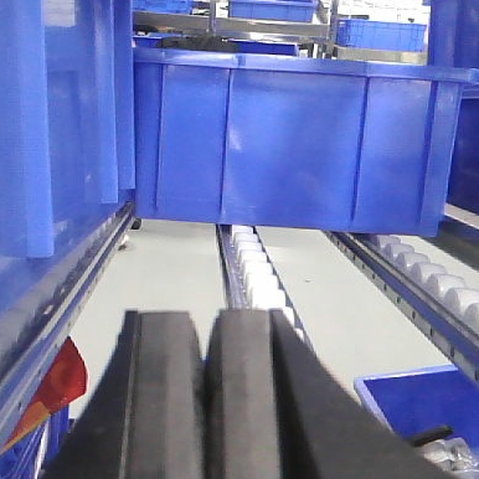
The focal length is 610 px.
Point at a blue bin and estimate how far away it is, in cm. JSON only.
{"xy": [252, 139], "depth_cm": 62.9}
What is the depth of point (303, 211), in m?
0.637
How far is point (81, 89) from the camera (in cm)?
40.8
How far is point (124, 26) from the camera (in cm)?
57.1
